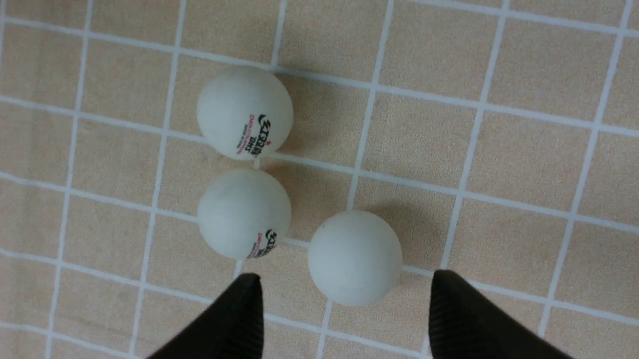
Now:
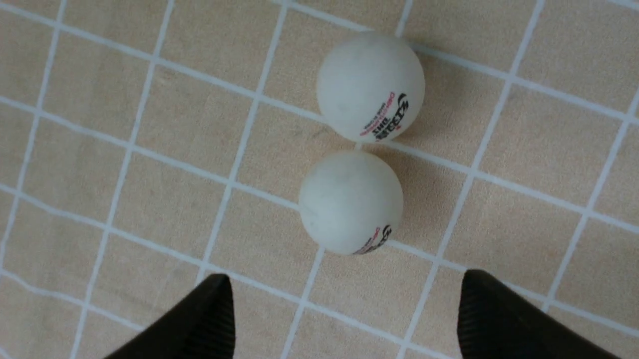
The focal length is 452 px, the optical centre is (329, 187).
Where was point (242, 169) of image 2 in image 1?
[162, 196]
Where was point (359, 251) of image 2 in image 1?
[251, 255]
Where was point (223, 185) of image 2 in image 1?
[148, 213]
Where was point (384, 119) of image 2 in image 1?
[251, 138]
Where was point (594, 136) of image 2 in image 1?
[454, 126]
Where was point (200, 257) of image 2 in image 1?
[138, 278]
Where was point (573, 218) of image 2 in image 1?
[449, 200]
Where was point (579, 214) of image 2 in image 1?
[453, 196]
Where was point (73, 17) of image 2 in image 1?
[6, 88]
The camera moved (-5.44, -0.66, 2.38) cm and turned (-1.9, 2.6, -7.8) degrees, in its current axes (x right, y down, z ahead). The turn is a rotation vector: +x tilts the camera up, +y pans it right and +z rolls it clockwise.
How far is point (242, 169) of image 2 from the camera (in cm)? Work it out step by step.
Same point in image 1: (162, 196)
Lens distortion: small
With the camera's turn undone = (162, 196) rotated by (1.9, -2.6, 7.8) degrees = (140, 156)
Shift in x = 140 − 242 = -102 px
Pixels from centre = 140 − 329 = -189 px
Depth = (focal length × move right − pixels from centre × move ahead) ÷ shift = (452 × (-5.44) − (-189) × 2.38) ÷ (-102) = (-2458.88 − (-449.82)) ÷ (-102) = -2009.06 ÷ (-102) = 19.7 cm
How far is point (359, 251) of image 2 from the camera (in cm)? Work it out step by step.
Same point in image 1: (251, 255)
Lens distortion: small
With the camera's turn undone = (251, 255) rotated by (1.9, -2.6, 7.8) degrees = (223, 228)
Shift in x = 223 − 359 = -136 px
Pixels from centre = 223 − 329 = -106 px
Depth = (focal length × move right − pixels from centre × move ahead) ÷ shift = (452 × (-5.44) − (-106) × 2.38) ÷ (-136) = (-2458.88 − (-252.28)) ÷ (-136) = -2206.6 ÷ (-136) = 16.2 cm
